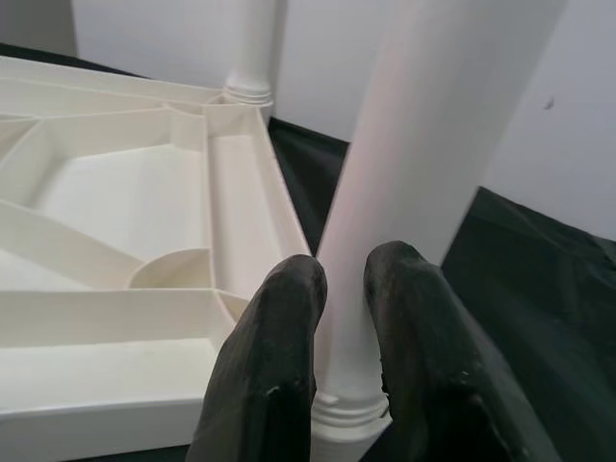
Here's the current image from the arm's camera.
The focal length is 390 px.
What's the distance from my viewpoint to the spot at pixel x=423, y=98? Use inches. 3.4 in from the camera.
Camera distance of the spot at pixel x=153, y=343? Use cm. The depth is 16.9 cm.
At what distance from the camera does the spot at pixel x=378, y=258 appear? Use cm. Around 9.3 cm.
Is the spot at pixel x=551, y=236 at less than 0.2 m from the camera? no
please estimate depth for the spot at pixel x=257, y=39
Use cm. Estimated at 41.9 cm.
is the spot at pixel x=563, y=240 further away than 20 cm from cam yes
